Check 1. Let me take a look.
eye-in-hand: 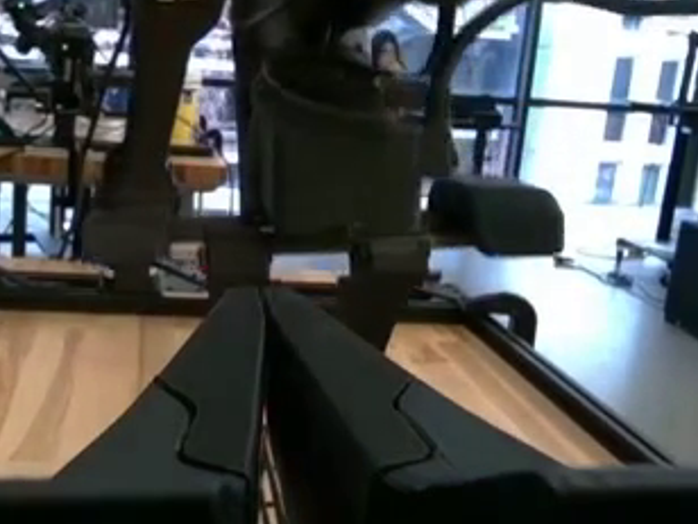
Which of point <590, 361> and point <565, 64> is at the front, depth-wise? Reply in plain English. Point <590, 361> is closer to the camera.
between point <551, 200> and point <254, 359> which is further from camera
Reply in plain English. Point <551, 200> is deeper.
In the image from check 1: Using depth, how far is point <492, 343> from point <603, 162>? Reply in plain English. ~487.0 cm
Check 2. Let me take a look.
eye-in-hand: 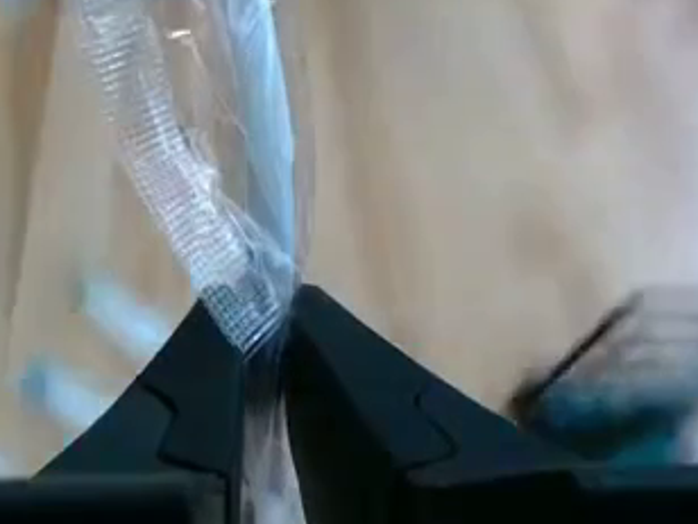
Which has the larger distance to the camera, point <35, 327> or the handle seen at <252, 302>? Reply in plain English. Point <35, 327>, by depth.
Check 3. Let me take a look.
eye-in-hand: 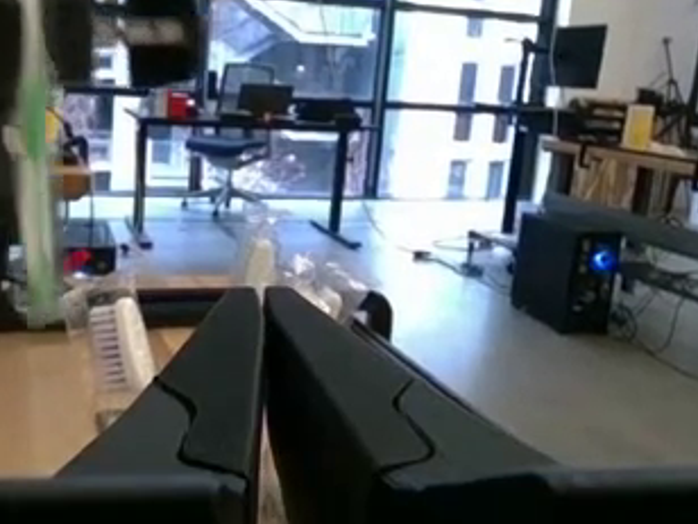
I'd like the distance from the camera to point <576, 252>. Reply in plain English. The depth is 340.6 cm.
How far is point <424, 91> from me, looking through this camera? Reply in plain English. The depth is 532.9 cm.
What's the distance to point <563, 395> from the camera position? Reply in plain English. Point <563, 395> sits about 276.2 cm away.
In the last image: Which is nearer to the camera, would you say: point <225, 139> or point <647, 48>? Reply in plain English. Point <225, 139> is closer to the camera.
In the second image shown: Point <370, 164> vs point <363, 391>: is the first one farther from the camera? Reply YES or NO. YES
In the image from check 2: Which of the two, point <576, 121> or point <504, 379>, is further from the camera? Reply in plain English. I think point <576, 121>.
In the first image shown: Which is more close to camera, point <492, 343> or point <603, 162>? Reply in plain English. Point <492, 343> sits closer.
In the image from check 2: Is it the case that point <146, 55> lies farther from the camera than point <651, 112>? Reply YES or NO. NO
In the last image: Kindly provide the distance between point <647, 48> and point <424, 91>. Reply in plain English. My estimate is 145.8 cm.
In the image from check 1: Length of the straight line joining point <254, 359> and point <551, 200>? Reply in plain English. ~24.9 cm
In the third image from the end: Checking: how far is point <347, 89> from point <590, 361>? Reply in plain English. Roughly 285.5 cm.
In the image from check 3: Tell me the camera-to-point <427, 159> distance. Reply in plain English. Looks like 547.2 cm.
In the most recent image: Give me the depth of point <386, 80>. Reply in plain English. 521.2 cm.
